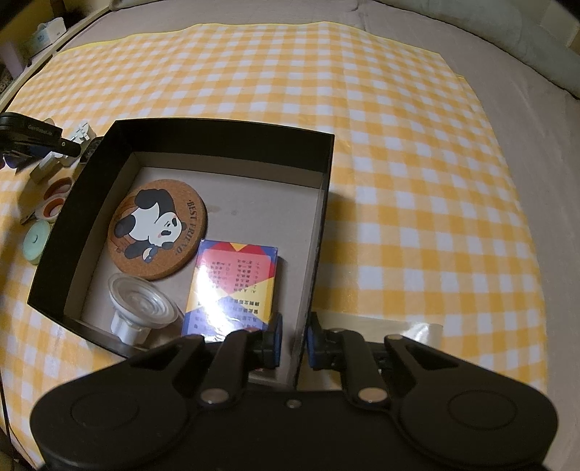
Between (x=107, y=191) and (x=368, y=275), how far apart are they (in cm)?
24.8

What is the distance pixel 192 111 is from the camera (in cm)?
28.7

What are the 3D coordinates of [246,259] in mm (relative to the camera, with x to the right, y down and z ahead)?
(-34, 7, 193)

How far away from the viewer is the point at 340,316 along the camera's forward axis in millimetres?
202

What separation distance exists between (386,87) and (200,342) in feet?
1.27

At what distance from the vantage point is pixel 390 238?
229mm

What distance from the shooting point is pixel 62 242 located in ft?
0.51

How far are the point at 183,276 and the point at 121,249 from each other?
0.216 feet

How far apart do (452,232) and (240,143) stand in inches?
8.47

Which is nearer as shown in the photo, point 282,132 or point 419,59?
point 282,132

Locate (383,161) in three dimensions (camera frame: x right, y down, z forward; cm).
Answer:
(9.5, -9.4, 26.2)

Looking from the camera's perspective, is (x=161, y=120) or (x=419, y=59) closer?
(x=161, y=120)

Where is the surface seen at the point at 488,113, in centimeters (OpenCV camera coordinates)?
(34.2, -24.0, 33.5)

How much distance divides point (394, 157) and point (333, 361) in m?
0.25

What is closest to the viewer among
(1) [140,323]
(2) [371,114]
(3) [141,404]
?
(3) [141,404]

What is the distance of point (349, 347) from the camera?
8.4 cm

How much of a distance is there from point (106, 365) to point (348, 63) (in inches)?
18.80

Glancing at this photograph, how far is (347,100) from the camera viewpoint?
0.30 meters

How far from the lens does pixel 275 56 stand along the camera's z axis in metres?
0.34

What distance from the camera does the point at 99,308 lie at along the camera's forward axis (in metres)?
0.19

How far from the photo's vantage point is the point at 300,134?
19.1 centimetres

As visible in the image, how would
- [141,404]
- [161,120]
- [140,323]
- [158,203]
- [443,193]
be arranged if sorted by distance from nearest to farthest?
[141,404]
[140,323]
[161,120]
[158,203]
[443,193]

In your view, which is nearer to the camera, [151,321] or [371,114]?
[151,321]
